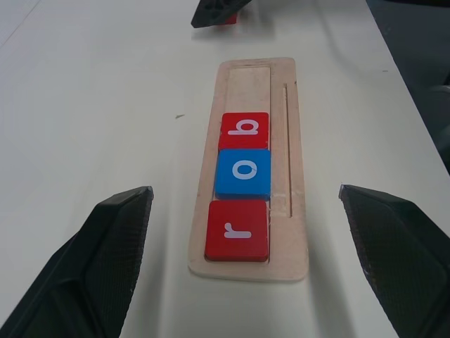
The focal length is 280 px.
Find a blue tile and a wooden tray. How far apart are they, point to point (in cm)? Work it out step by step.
Blue tile: at (242, 175), depth ≈ 14.2 cm
Wooden tray: at (261, 84), depth ≈ 19.0 cm
Difference across the image ≈ 6.3 cm
Depth difference = 19.0 - 14.2 = 4.8 cm
Total distance = √(difference across the image² + depth difference²) = √(6.3² + 4.8²) = 7.9 cm
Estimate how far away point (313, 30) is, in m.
0.230
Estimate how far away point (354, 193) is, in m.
0.094
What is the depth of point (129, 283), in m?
0.081
